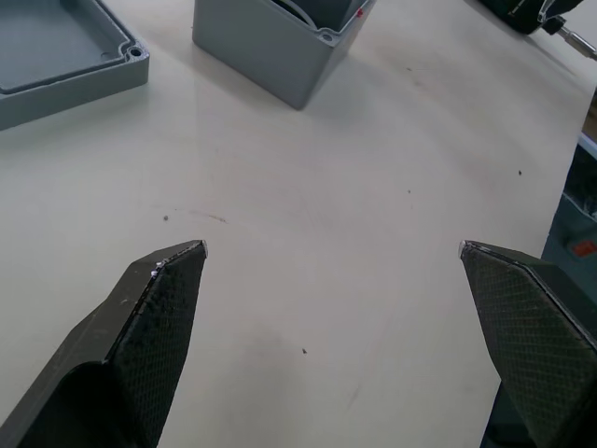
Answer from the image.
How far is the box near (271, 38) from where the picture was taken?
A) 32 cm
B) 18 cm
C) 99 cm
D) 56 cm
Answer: B
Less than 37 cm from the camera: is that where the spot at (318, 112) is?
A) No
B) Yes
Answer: B
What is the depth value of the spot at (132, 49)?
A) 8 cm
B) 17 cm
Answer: B
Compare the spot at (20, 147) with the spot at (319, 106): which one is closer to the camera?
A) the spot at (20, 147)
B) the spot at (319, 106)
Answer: A
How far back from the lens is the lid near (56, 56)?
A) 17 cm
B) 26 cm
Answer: A
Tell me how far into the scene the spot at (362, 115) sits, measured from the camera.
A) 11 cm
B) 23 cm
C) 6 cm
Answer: B
